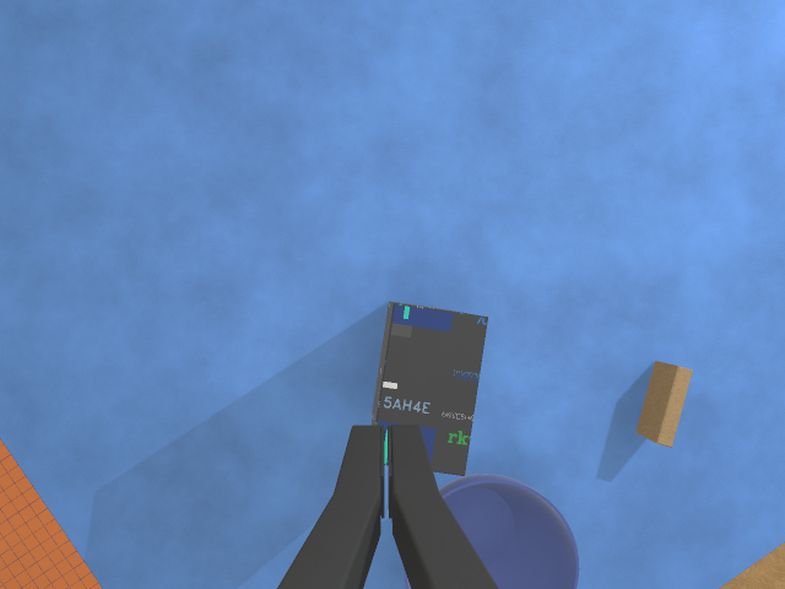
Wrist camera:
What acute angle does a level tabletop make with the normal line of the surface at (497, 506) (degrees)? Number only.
90
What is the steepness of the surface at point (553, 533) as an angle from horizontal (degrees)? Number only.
70
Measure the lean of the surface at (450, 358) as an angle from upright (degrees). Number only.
90
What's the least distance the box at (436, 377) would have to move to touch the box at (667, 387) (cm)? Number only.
15
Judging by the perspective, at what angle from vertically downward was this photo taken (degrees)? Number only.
2
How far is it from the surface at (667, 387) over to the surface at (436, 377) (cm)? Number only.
20
